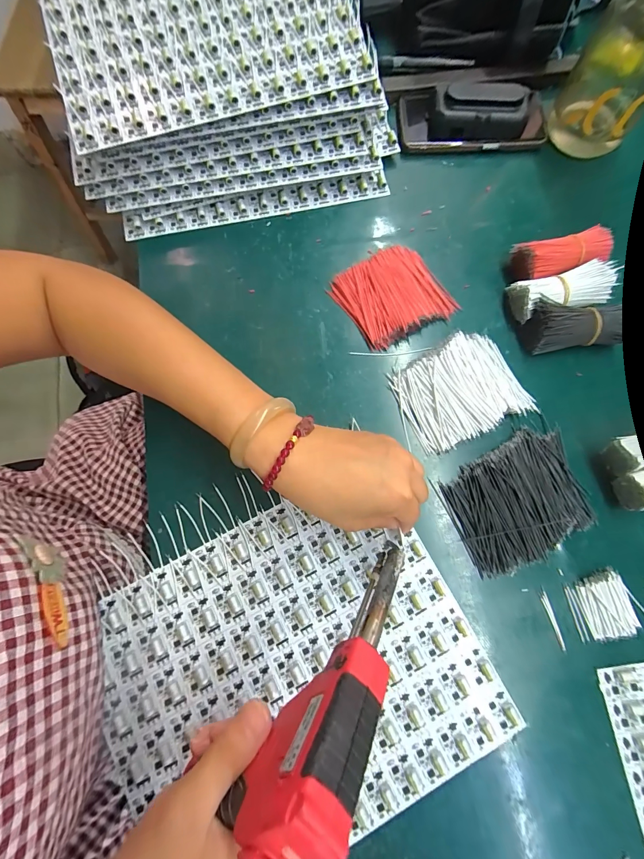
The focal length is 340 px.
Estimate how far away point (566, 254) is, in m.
0.330
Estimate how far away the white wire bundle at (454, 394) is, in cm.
32.1
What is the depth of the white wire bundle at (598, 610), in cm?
28.4
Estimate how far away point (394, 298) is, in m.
0.334
